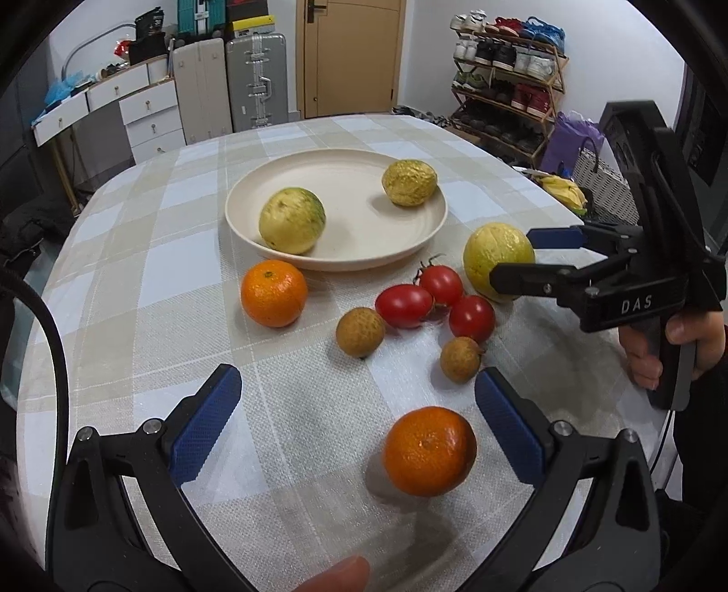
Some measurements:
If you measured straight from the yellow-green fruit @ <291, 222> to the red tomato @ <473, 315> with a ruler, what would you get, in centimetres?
12.6 centimetres
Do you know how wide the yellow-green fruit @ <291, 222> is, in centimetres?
4.5 centimetres
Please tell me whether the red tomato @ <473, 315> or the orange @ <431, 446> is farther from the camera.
the red tomato
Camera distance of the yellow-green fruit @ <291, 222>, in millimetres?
175 millimetres
